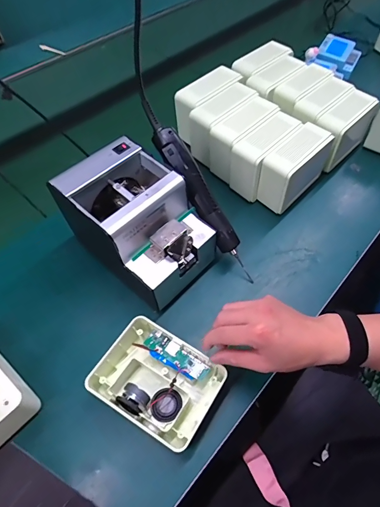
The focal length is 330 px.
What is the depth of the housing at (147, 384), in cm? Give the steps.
Edge pixels: (105, 352), (204, 419)
Real size ≈ 15.2 cm
Size in the image = √((204 − 105)² + (419 − 352)²) = 120 px
Distance = focal length × real size / size in the image = 330 × 15.2 / 120 = 41.8 cm
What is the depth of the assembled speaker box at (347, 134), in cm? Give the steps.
Edge pixels: (376, 98), (323, 171)
Real size ≈ 17.6 cm
Size in the image = √((376 − 323)² + (171 − 98)²) = 90 px
Distance = focal length × real size / size in the image = 330 × 17.6 / 90 = 64.5 cm
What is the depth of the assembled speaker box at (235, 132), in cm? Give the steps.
Edge pixels: (262, 97), (210, 172)
Real size ≈ 16.6 cm
Size in the image = √((262 − 210)² + (172 − 97)²) = 91 px
Distance = focal length × real size / size in the image = 330 × 16.6 / 91 = 60.2 cm
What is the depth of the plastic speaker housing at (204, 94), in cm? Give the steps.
Edge pixels: (232, 70), (180, 137)
Real size ≈ 16.7 cm
Size in the image = √((232 − 180)² + (137 − 70)²) = 85 px
Distance = focal length × real size / size in the image = 330 × 16.7 / 85 = 64.8 cm
